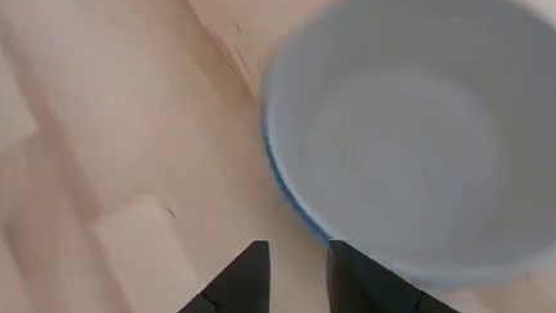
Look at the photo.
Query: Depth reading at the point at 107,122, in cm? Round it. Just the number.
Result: 28
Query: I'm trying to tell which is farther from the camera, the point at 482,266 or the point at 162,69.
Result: point at 162,69
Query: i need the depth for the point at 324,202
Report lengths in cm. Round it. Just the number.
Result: 27
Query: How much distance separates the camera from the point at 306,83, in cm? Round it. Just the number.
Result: 26
